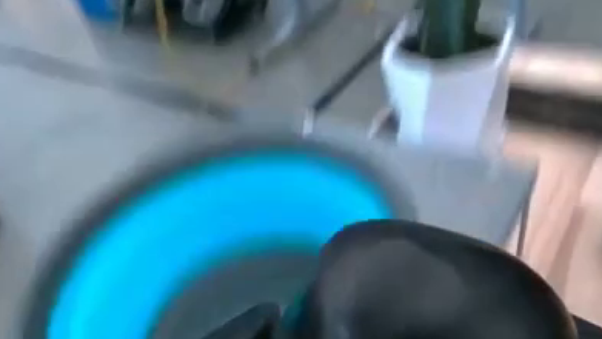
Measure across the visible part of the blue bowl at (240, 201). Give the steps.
Physical span ≈ 17.8 cm
Edges: (43, 336), (342, 154)
Apparent span = √((342 - 43)² + (336 - 154)²) = 350 px
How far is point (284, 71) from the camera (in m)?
2.512
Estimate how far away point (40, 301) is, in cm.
24.3
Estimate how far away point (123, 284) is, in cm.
28.6
